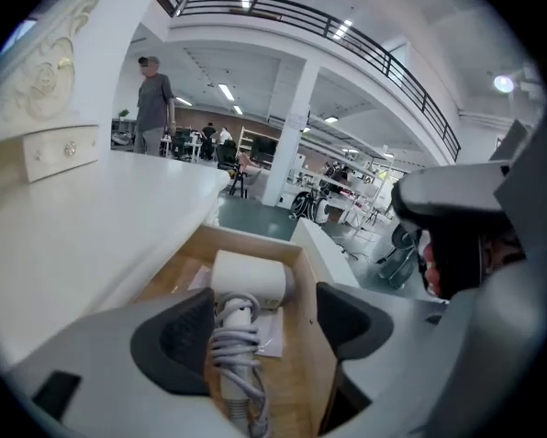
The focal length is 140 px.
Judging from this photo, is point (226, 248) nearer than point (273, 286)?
No

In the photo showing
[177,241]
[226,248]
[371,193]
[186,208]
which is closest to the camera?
[177,241]

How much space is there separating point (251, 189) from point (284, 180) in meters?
0.76

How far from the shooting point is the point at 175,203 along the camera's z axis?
138mm

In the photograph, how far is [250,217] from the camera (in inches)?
71.96

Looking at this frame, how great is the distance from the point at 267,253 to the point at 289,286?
0.08 m

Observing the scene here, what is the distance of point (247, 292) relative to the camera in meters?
0.15

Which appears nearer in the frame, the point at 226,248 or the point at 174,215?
the point at 174,215

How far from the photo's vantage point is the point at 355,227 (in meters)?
2.98

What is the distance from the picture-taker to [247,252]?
0.777ft

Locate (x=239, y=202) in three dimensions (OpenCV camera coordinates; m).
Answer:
(-0.542, -0.262, 2.132)

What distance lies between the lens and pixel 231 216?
1704 millimetres

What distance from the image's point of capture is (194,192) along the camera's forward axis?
0.18m

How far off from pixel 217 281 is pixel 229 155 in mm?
3347

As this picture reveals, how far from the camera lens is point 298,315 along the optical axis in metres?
0.18

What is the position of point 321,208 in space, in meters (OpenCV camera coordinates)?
(0.760, -0.158, 2.129)

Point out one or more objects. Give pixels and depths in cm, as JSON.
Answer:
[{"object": "hair dryer", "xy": [247, 279], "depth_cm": 16.2}]
